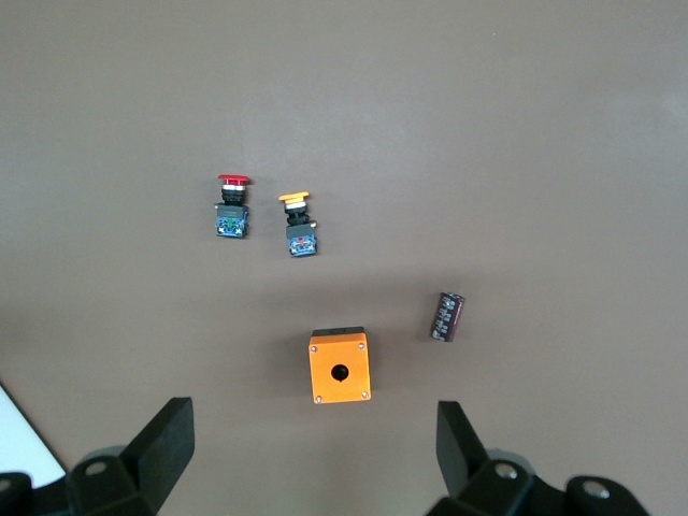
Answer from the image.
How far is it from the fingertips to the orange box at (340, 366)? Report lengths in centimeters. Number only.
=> 36.6
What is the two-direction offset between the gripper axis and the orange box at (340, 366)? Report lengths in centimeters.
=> right: 0.6, down: 11.5
